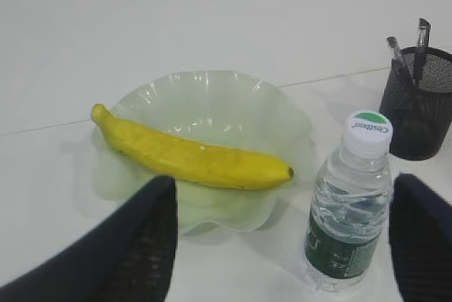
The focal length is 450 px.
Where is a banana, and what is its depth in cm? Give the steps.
Pixel: (192, 156)
Endpoints: (101, 130), (281, 184)
Size in the image = √((281 − 101)² + (184 − 130)²) = 188 px
True size ≈ 17.9 cm
Depth = focal length × true size ÷ size in the image = 450 × 17.9 ÷ 188 = 42.8 cm
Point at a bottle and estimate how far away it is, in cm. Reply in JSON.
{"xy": [351, 204], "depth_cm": 32.4}
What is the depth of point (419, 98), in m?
0.468
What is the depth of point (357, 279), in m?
0.386
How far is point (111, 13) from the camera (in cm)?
72.2
